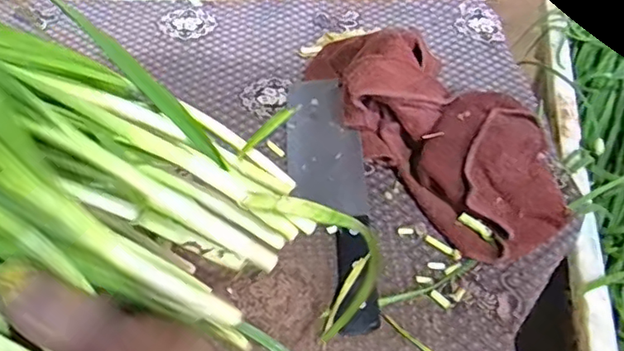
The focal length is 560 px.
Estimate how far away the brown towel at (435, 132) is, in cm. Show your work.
Edges: (350, 37), (551, 238)
Physical size ≈ 25.9 cm
Size in the image = √((551 - 350)² + (238 - 37)²) = 284 px
Distance = focal length · physical size / size in the image = 560 · 25.9 / 284 = 51.1 cm
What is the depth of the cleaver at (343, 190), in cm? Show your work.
Edges: (315, 80), (350, 336)
Physical size ≈ 22.4 cm
Size in the image = √((350 - 315)² + (336 - 80)²) = 258 px
Distance = focal length · physical size / size in the image = 560 · 22.4 / 258 = 48.6 cm
